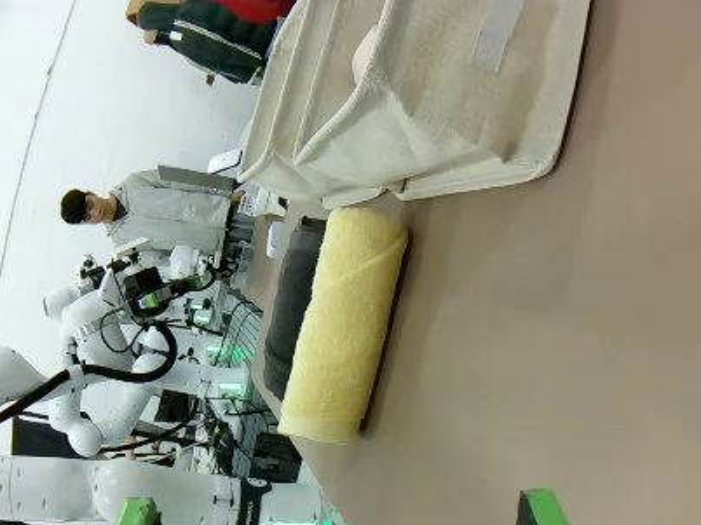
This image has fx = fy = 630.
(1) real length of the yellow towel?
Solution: around 212 mm
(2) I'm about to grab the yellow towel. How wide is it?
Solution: around 74 mm
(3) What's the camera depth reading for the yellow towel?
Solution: around 556 mm
